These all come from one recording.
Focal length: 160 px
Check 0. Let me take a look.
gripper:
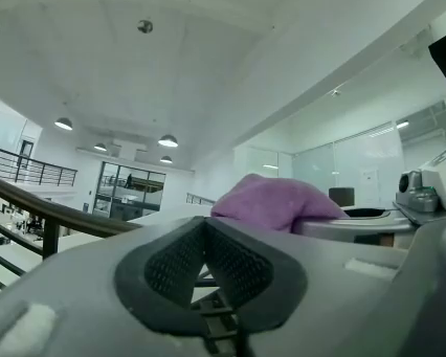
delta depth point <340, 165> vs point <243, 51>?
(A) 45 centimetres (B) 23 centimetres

(A) 45 centimetres

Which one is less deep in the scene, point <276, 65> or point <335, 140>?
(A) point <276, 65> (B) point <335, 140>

(A) point <276, 65>

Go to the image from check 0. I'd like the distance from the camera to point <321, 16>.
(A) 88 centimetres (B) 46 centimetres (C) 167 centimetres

(A) 88 centimetres

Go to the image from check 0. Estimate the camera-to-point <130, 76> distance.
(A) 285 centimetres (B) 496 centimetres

(A) 285 centimetres

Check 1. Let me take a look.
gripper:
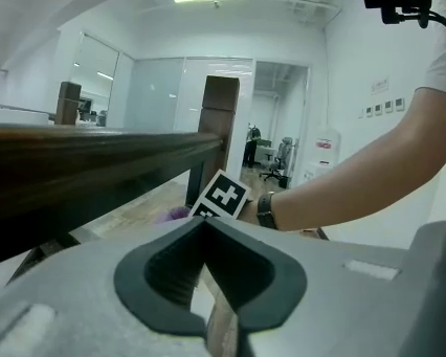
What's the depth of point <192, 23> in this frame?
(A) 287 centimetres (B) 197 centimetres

(B) 197 centimetres

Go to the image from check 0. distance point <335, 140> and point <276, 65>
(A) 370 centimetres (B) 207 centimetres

(B) 207 centimetres

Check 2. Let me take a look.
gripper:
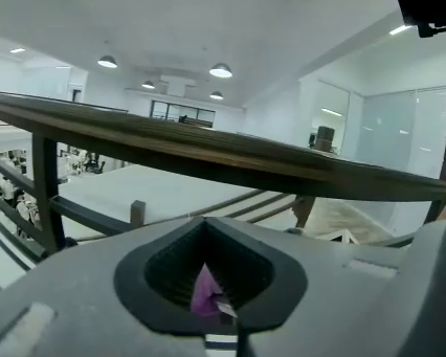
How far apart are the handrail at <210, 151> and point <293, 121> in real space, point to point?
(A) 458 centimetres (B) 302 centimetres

(B) 302 centimetres

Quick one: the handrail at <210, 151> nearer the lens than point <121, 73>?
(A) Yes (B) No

(A) Yes

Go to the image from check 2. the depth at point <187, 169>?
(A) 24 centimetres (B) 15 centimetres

(A) 24 centimetres

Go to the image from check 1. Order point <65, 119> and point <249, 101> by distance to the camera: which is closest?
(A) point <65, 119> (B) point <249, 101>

(A) point <65, 119>

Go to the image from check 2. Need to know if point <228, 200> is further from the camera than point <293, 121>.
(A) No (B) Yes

(A) No

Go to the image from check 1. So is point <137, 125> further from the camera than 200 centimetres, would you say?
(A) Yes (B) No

(A) Yes

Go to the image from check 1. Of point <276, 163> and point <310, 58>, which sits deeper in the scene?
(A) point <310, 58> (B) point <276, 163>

(B) point <276, 163>

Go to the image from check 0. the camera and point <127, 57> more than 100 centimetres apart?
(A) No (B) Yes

(B) Yes

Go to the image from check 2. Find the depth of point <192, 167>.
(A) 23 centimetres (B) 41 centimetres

(A) 23 centimetres

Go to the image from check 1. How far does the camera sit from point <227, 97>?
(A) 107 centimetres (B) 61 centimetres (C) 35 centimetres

(B) 61 centimetres

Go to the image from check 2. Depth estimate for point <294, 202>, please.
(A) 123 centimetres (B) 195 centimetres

(B) 195 centimetres

